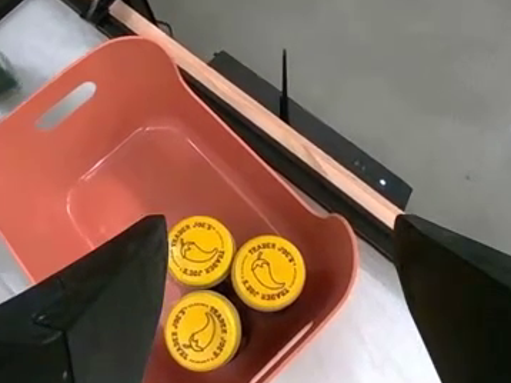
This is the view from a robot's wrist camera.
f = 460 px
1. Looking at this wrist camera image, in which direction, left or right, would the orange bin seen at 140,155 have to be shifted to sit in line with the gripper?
right
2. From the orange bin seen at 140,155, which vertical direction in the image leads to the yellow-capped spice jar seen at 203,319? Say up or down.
down
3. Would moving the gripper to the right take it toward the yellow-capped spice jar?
no
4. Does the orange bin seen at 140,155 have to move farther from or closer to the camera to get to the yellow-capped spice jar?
closer
